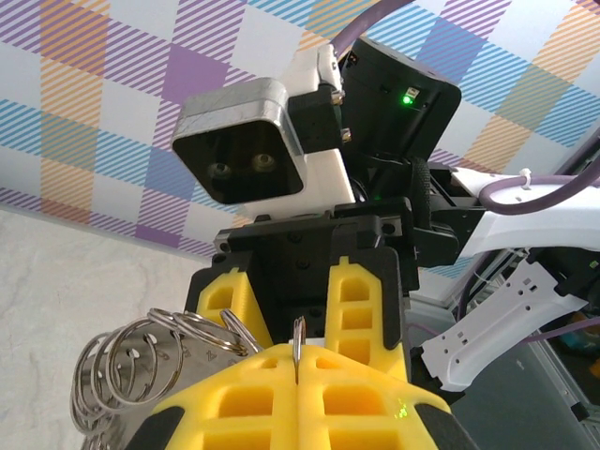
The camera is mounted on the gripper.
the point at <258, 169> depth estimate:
136mm.
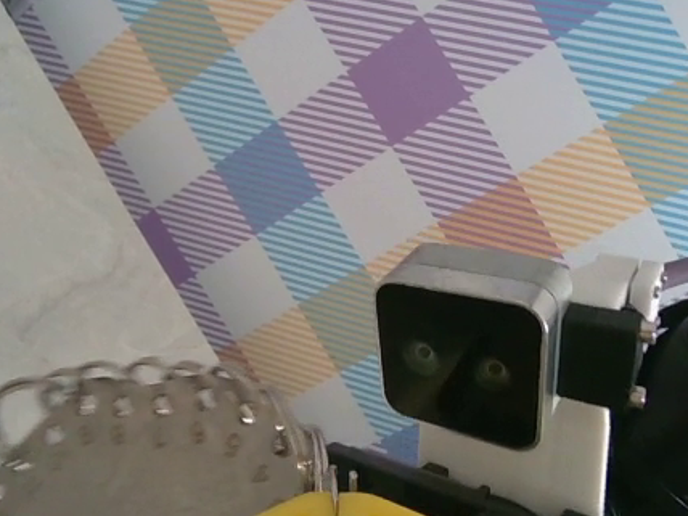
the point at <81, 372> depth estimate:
470mm.
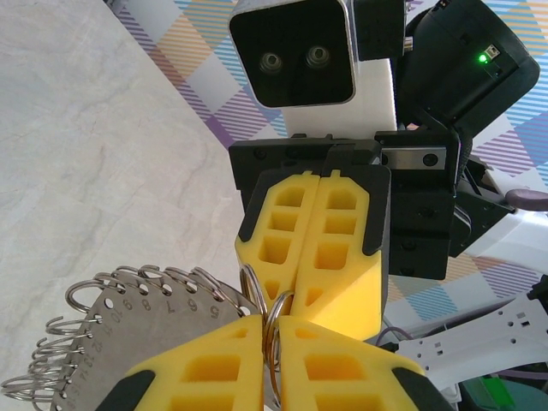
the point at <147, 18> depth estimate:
651mm.
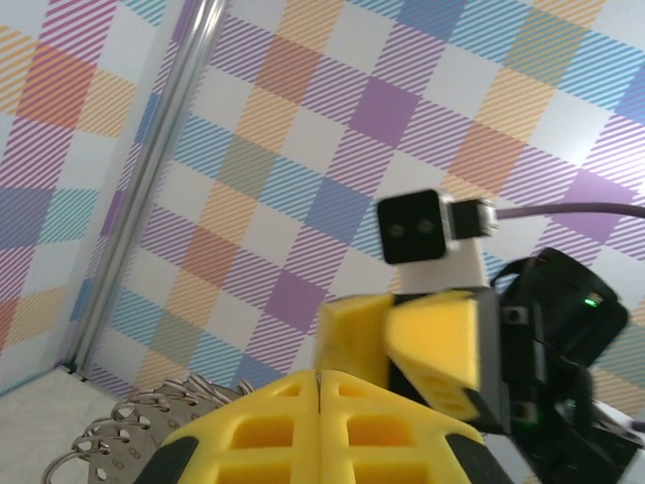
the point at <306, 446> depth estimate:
61mm.
